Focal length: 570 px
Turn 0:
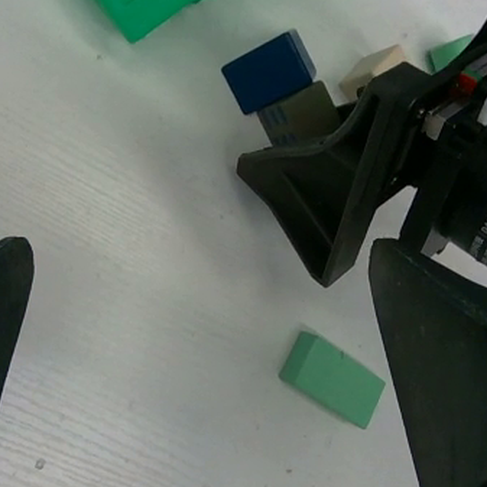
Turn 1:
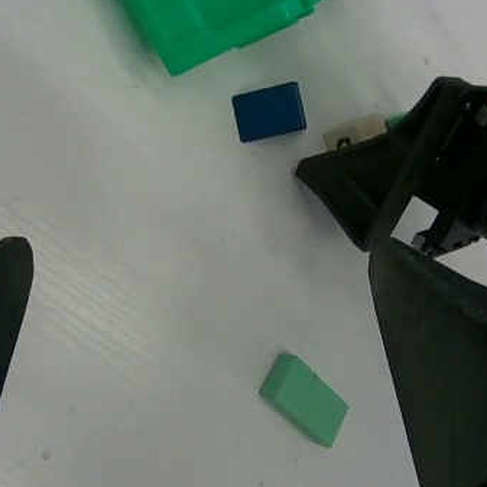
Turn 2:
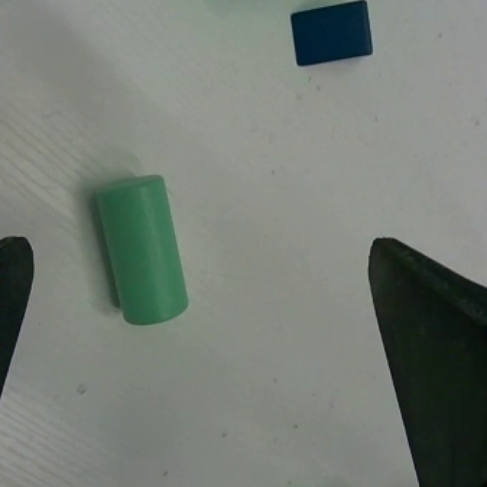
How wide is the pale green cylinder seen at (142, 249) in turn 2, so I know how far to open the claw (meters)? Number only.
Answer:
0.029
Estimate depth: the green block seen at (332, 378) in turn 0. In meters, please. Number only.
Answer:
0.305
